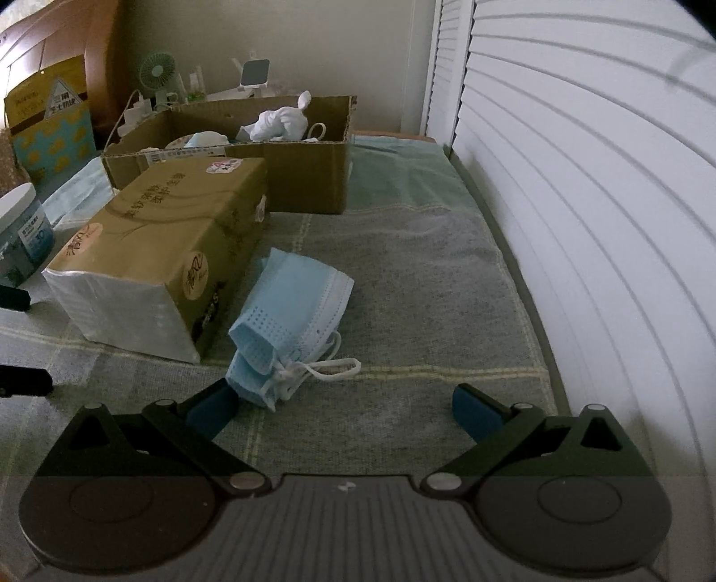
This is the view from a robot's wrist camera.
### Could you work out the distance between the spot at x=313, y=70 and the blue face mask at x=291, y=314, in inches?
35.6in

### Does the tissue pack at x=157, y=251 or the spot at x=266, y=163 sit farther from the camera?
the spot at x=266, y=163

### Estimate how far from the lens the cloth-covered bed at x=403, y=251 is. Report lengths in inches.
8.6in

### How distant is the spot at x=266, y=163 from the cloth-covered bed at x=403, y=251, in inches?
4.6in

### which one closer to camera, the open cardboard box at x=287, y=179 or the blue face mask at x=291, y=314?
the blue face mask

### depth from camera for the spot at x=141, y=62
Report lengths in inches.
26.2in

### What's the depth of the spot at x=597, y=110 in this frame, in inches?
4.8in

